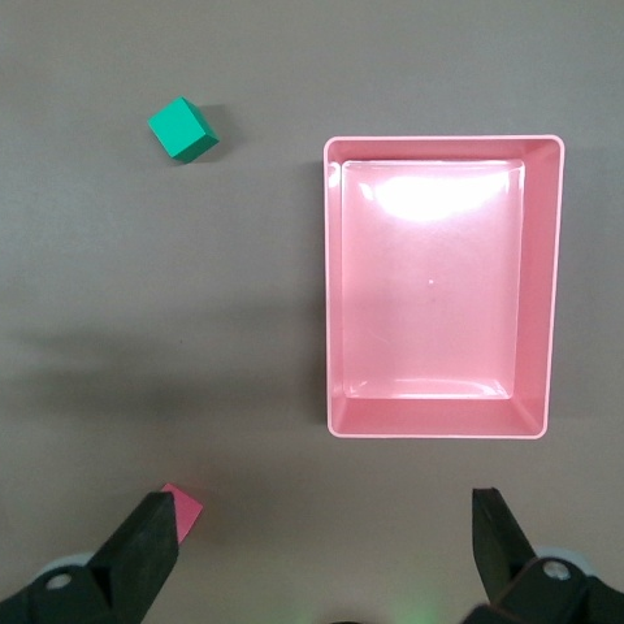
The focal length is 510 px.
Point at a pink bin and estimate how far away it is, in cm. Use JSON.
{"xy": [440, 287], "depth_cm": 63.0}
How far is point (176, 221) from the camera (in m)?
0.632
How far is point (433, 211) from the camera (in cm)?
61.2
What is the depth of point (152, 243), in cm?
63.9
